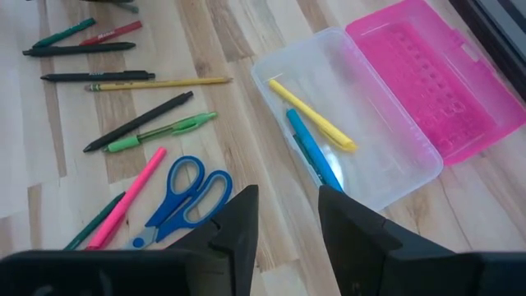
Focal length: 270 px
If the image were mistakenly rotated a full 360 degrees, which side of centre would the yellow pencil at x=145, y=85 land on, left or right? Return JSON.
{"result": "left"}

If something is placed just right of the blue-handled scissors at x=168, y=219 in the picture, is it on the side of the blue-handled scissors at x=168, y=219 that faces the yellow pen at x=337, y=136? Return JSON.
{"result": "yes"}

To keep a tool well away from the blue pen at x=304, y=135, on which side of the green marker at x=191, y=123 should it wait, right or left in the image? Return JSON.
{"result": "left"}

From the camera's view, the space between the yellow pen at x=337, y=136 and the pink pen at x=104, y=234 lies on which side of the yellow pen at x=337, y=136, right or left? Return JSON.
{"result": "left"}

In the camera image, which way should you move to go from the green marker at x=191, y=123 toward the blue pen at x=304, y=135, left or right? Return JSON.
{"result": "right"}

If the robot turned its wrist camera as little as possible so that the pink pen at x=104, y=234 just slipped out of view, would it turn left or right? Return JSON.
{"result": "right"}

